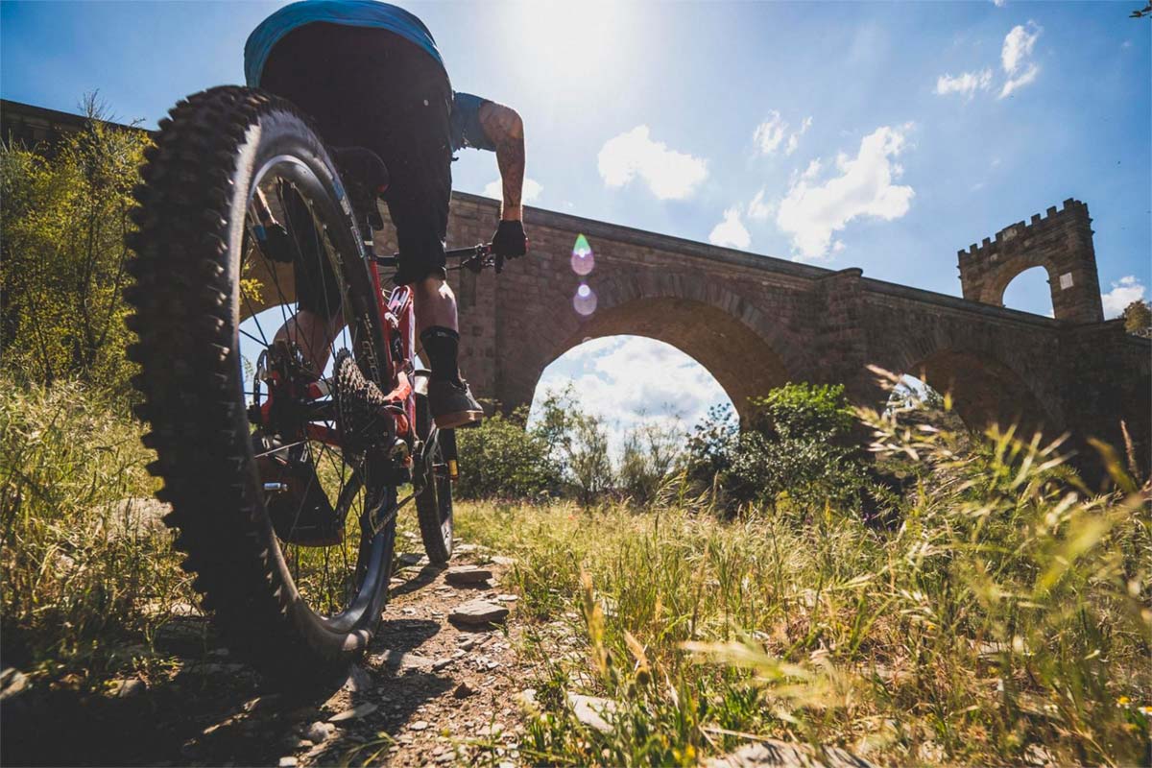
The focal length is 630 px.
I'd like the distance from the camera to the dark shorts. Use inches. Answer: That's 44.6 inches.
